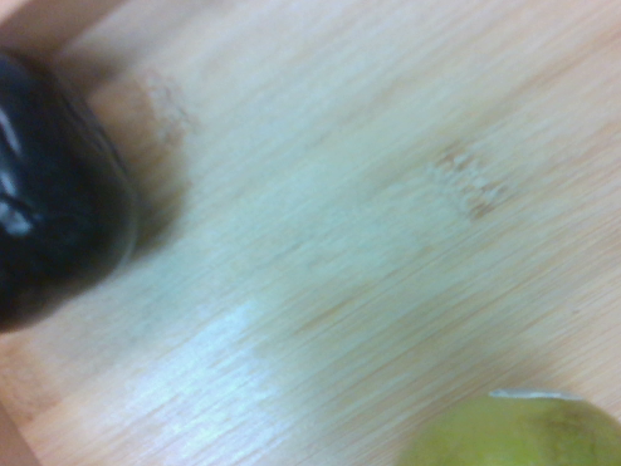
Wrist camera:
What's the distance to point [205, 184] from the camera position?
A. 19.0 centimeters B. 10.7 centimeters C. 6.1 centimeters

A

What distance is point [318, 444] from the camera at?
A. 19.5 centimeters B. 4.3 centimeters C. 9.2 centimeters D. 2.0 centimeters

A

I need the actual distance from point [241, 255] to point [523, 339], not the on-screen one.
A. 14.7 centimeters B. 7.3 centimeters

B

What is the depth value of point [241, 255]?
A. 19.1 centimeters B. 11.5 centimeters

A

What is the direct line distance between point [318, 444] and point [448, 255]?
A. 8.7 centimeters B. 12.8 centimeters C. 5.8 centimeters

C

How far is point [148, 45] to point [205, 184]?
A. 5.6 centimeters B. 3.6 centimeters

B

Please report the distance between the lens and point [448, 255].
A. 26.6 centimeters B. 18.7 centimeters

B

